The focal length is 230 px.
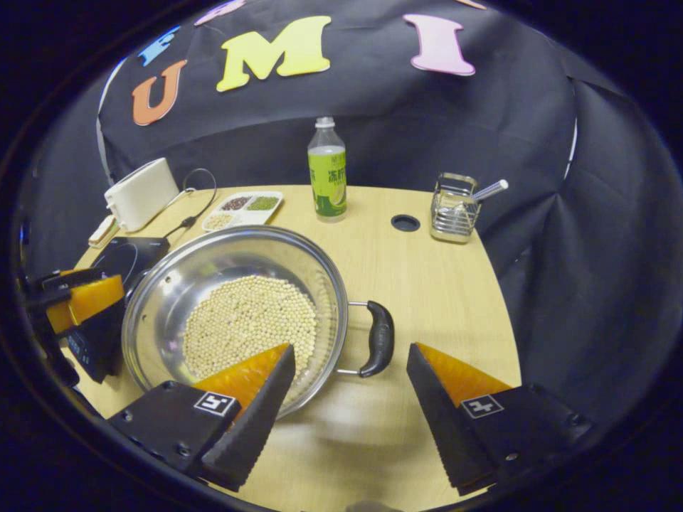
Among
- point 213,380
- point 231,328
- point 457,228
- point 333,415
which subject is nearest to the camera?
point 213,380

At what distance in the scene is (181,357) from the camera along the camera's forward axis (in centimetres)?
21.6

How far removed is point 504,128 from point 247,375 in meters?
0.789

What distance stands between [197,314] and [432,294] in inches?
13.28

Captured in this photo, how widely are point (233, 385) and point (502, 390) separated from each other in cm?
12.7

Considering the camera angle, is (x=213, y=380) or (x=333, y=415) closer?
(x=213, y=380)

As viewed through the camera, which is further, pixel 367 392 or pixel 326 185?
pixel 326 185

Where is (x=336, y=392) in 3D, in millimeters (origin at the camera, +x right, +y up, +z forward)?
(-7, -164, 202)

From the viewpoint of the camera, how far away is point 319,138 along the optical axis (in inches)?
13.33

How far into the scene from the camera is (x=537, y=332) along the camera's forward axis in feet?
1.814

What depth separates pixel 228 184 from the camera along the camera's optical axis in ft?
2.195

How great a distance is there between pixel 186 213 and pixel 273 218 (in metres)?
0.295

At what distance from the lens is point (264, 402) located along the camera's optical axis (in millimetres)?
78

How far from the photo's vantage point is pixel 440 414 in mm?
71

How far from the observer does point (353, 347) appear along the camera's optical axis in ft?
0.807

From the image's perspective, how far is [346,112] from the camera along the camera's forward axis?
1.752 ft

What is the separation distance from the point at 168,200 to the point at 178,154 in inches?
6.97

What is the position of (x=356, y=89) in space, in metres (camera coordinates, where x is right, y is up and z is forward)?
(0.033, 0.527, 0.474)

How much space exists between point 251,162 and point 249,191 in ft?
0.555

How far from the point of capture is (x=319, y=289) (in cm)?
26.2

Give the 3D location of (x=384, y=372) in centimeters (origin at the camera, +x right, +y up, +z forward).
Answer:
(4.6, -14.6, 21.8)

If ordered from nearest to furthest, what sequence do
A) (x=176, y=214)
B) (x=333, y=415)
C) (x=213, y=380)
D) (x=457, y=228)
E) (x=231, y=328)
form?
(x=213, y=380) → (x=333, y=415) → (x=231, y=328) → (x=457, y=228) → (x=176, y=214)

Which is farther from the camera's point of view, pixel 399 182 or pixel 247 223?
pixel 399 182
